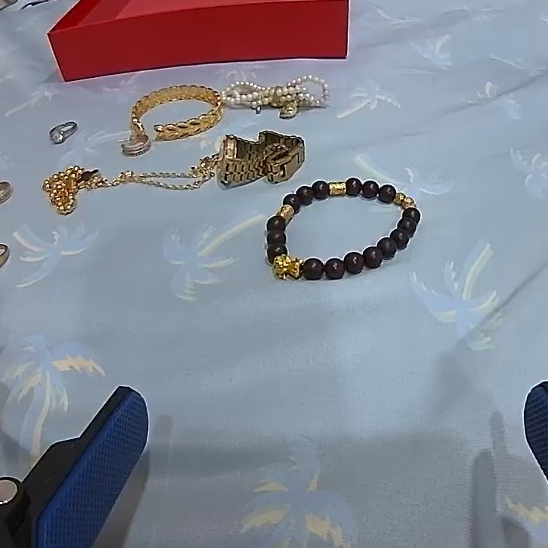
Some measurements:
Prompt: For my lab report, what is the width of the jewelry near [289, 267]?
1: 64 mm
2: 103 mm
3: 167 mm
Response: 1: 64 mm

